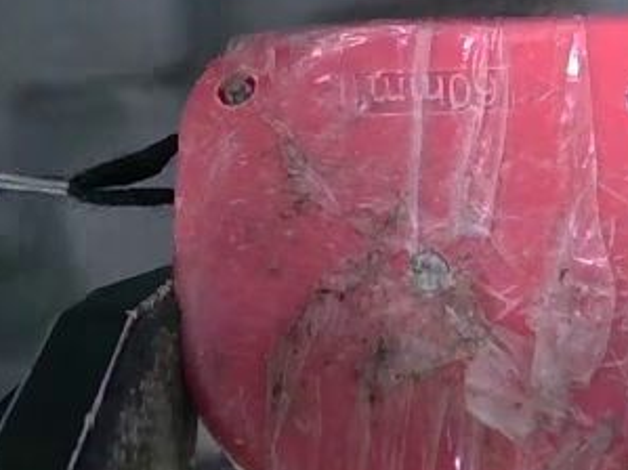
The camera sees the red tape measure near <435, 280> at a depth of 8 cm.
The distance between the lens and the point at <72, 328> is 7 cm.
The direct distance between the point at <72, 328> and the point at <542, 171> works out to 5 cm.
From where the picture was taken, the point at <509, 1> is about 10 cm away.
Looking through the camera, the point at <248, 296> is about 8 cm away.
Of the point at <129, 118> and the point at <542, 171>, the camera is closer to the point at <542, 171>.
